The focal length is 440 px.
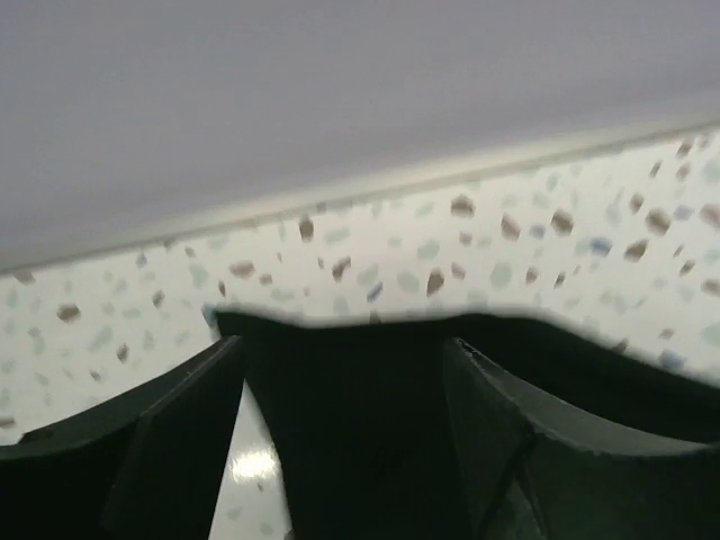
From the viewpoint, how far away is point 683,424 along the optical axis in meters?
0.28

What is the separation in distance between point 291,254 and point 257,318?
0.06 meters

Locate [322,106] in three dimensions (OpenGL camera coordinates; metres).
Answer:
(-0.036, 0.133, -0.347)

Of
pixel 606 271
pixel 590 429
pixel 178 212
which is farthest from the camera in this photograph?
pixel 178 212

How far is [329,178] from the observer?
0.38 meters

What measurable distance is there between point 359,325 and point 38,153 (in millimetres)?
283

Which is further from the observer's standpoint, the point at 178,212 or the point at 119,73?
the point at 178,212

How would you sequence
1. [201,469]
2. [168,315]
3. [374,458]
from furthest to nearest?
[168,315] → [374,458] → [201,469]

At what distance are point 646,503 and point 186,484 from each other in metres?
0.09

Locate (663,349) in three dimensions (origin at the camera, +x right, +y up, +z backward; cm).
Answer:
(20.4, -5.2, -29.9)

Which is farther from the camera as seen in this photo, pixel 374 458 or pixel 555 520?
pixel 374 458

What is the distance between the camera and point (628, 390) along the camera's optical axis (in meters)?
0.29

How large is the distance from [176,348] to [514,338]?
254 mm

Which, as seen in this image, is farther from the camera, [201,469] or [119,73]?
[119,73]

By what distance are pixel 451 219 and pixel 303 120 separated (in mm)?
143

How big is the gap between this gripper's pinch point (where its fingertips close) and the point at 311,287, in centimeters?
19.8

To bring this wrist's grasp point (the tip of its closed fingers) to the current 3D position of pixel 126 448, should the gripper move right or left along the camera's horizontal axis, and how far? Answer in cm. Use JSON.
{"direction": "left", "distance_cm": 3.1}

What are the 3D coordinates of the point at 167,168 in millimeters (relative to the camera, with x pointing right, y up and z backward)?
(-163, 86, -355)

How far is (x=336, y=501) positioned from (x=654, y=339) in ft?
0.80

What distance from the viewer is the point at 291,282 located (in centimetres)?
34.6

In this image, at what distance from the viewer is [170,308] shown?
349mm

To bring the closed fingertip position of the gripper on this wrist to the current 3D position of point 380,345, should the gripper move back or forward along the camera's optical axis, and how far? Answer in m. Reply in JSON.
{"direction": "forward", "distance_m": 0.168}

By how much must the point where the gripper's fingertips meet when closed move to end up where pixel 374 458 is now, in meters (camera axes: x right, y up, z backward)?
(0.013, -0.098, -0.141)

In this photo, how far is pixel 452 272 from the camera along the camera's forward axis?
13.18 inches

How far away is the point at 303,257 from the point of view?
353 millimetres

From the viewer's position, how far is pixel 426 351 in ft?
1.02

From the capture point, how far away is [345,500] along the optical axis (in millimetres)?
283
